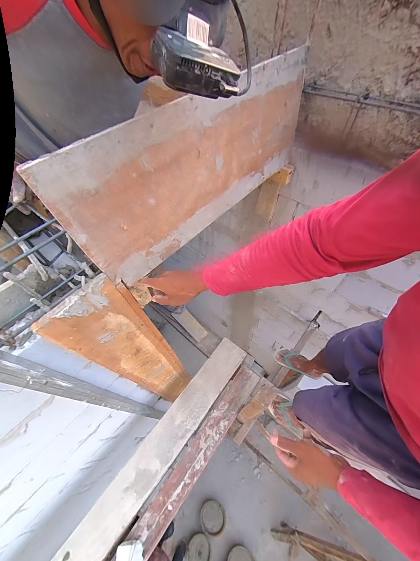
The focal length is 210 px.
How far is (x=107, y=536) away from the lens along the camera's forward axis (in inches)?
33.49

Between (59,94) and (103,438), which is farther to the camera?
(103,438)

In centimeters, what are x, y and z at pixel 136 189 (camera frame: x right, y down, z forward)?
(-14.5, -18.2, 42.6)

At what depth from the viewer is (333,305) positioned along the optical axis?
1.200 meters

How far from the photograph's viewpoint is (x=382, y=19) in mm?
582

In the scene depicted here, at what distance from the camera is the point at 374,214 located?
23.9 centimetres

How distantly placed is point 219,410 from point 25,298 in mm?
958

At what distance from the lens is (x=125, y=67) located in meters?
0.339

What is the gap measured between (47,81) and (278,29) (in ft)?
2.593

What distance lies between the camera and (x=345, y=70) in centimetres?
69.0

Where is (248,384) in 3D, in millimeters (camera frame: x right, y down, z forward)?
(202, 545, 1124)

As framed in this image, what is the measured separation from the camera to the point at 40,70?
1.236ft

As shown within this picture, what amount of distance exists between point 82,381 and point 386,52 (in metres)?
1.283

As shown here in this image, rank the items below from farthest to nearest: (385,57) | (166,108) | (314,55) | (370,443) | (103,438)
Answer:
(103,438), (314,55), (385,57), (370,443), (166,108)

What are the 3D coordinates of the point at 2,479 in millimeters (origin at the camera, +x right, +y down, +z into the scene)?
(-576, 553, 596)

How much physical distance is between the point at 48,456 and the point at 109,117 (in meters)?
1.049

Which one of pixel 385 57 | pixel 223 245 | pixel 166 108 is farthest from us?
pixel 223 245

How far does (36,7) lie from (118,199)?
0.274m

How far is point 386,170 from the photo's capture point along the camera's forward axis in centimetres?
67.6

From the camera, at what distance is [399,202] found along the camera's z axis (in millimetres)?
217

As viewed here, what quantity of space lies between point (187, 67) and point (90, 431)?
1.116 meters

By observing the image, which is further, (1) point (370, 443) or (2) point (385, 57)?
(2) point (385, 57)

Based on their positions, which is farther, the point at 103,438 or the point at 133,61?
the point at 103,438
